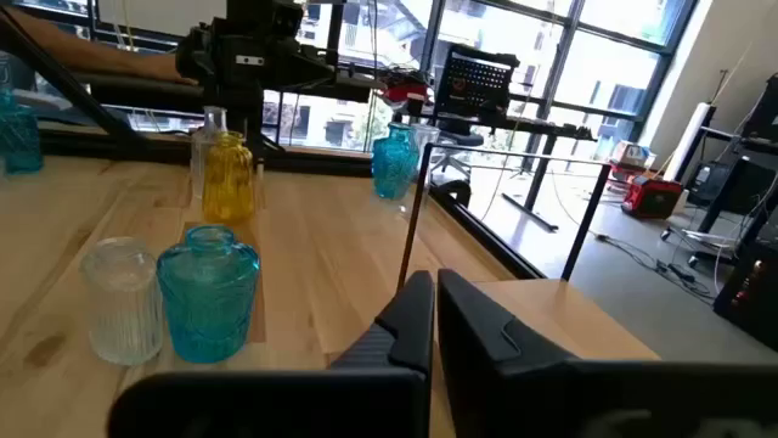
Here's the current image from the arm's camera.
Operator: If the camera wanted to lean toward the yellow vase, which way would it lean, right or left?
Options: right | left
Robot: left
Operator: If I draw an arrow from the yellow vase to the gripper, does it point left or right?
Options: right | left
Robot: right
